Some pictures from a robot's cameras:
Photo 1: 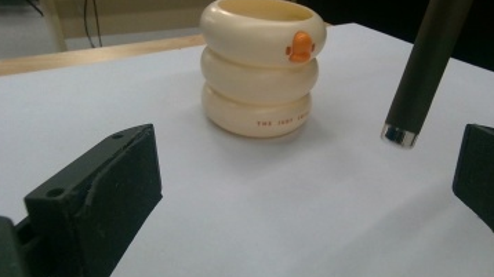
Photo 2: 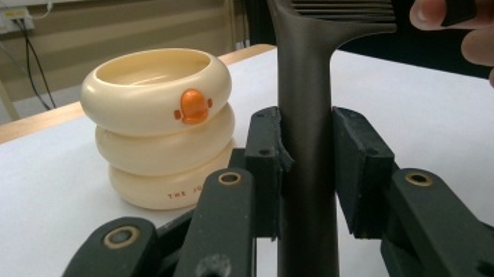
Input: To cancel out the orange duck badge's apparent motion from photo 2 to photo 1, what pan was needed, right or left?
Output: right
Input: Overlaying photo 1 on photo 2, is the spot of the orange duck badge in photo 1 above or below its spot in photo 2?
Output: above
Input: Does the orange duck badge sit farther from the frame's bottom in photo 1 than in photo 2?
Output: yes
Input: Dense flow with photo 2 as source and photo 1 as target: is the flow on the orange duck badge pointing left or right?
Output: right
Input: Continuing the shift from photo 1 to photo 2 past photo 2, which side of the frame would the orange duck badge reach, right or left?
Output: left
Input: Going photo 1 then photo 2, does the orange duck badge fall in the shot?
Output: yes
